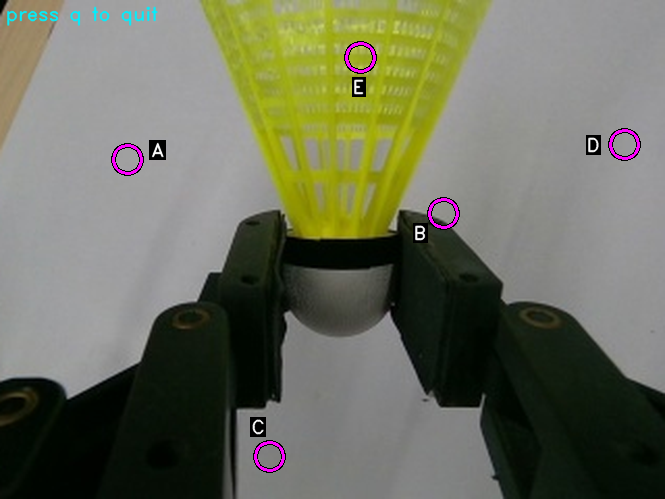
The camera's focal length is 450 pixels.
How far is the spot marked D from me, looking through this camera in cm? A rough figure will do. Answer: In this image, the depth of the spot marked D is roughly 17 cm.
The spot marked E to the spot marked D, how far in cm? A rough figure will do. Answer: A straight line from the spot marked E to the spot marked D would be 15 cm long.
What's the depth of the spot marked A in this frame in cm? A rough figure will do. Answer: The camera depth at the spot marked A is 23 cm.
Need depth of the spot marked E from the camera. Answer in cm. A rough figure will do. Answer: The camera depth at the spot marked E is 7 cm.
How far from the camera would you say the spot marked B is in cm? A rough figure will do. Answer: The camera sees the spot marked B at a depth of 18 cm.
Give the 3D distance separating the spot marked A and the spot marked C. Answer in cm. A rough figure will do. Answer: As the crow flies, the spot marked A to the spot marked C is 16 cm.
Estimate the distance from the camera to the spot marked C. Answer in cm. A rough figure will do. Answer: The camera sees the spot marked C at a depth of 18 cm.
